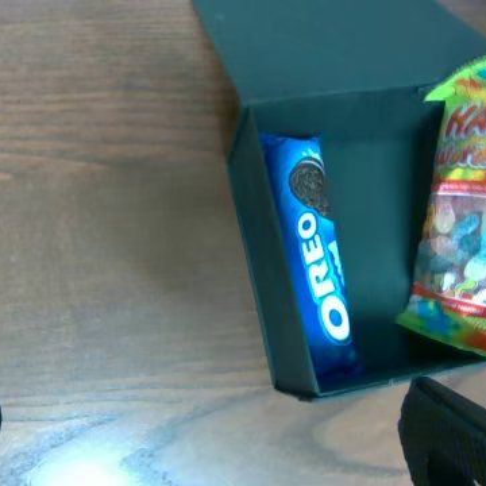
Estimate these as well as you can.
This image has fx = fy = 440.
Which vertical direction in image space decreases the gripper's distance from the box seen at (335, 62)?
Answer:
up
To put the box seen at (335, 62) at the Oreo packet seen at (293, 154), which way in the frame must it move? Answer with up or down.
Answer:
down
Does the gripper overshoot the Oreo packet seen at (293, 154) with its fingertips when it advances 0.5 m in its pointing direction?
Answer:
Yes.
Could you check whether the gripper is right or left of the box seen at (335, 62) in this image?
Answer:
left
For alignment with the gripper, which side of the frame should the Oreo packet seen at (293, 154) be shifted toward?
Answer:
left
